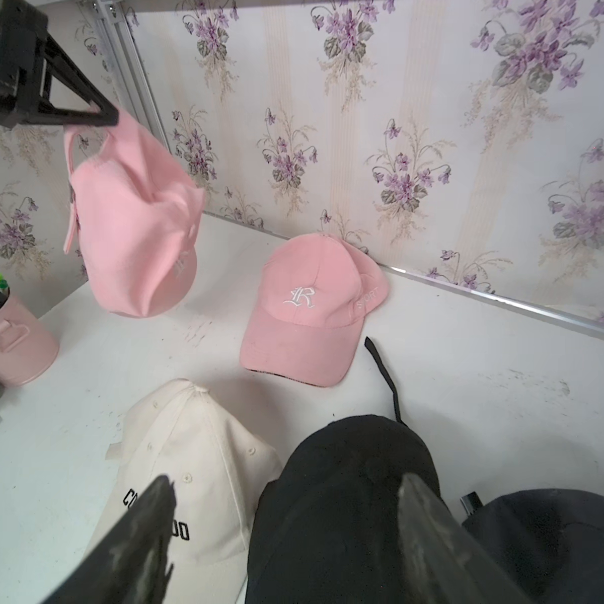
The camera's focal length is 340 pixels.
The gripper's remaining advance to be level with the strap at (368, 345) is 33.5 cm.
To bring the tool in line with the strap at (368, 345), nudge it right.
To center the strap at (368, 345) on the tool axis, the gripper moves 12.1 cm right and 17.6 cm down.
